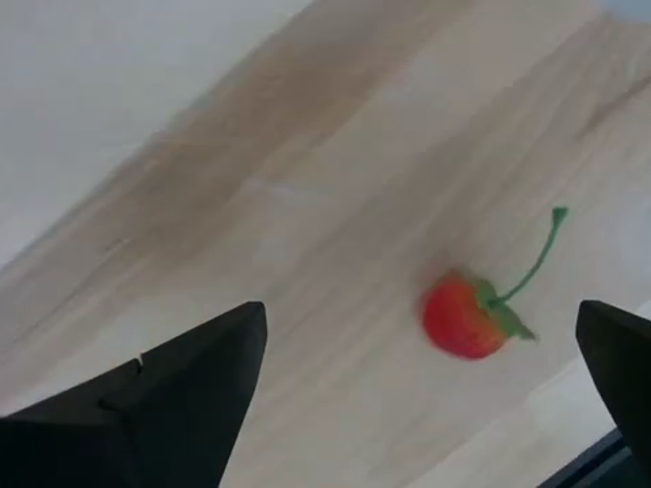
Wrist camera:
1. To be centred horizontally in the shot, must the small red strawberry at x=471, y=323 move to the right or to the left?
Left
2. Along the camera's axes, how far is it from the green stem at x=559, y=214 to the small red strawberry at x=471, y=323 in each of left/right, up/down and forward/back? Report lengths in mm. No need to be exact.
Left 29 mm / down 31 mm / back 9 mm
